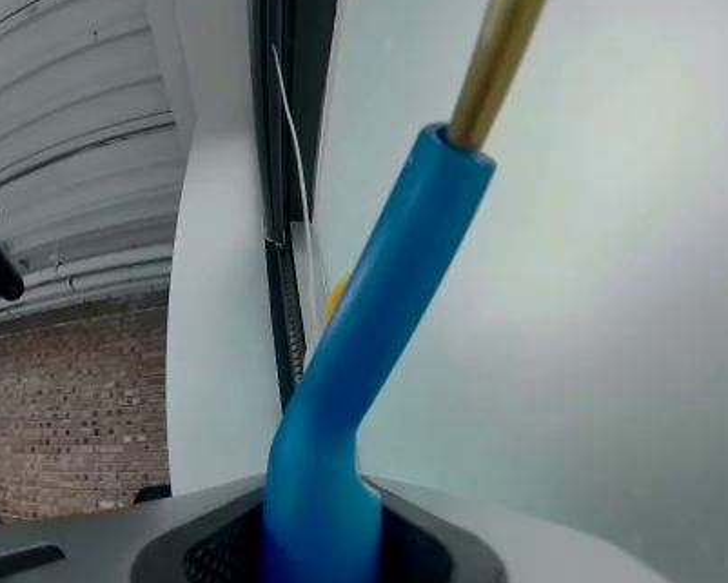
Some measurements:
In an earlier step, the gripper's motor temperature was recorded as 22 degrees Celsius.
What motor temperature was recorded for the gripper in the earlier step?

The recorded motor temperature was 22 degrees Celsius.

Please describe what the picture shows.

The picture shows a bent blue tube holding a brass-coloured rod in front of a pale frosted panel, with a white column, a brick wall and a ridged white ceiling to the left.

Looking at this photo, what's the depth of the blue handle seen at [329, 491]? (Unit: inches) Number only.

2.4

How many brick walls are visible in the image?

There is one brick wall visible.

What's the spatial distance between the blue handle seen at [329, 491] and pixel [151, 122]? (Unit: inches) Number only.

66.8

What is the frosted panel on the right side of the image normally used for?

Letting in light while providing privacy

